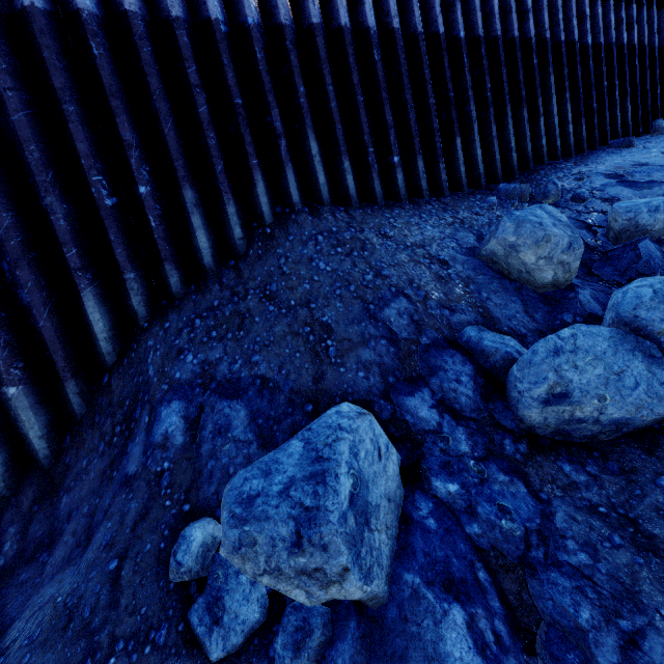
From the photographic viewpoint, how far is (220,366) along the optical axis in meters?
3.75

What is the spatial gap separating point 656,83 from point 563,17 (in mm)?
3890

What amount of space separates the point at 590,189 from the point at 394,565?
711 centimetres

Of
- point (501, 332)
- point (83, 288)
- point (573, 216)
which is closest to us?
point (501, 332)

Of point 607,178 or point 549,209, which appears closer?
point 549,209

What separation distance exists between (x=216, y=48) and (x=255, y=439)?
200 inches

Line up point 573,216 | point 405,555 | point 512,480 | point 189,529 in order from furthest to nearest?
point 573,216 > point 512,480 > point 189,529 > point 405,555

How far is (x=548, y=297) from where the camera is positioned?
4008 mm

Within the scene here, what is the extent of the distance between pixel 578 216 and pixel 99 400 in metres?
7.60

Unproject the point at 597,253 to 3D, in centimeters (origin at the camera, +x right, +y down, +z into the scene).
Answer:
(380, -112, 476)

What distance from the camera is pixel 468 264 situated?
14.9 ft

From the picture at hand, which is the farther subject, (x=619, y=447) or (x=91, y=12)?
(x=91, y=12)

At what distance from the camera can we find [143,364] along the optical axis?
13.3 ft

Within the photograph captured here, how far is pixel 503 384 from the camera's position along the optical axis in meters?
3.34

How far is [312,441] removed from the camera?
2.35 m

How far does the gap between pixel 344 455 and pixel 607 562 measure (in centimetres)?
185

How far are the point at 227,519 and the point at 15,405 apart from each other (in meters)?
3.60

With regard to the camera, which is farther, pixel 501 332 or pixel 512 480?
pixel 501 332

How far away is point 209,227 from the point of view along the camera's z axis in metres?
4.67

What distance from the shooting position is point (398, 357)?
3.59 metres

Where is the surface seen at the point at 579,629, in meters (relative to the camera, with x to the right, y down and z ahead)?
(1.42, 1.70, 1.90)

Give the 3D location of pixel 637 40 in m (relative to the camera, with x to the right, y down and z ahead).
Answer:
(7.89, -7.51, 8.57)

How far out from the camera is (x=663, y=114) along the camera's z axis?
9.27m
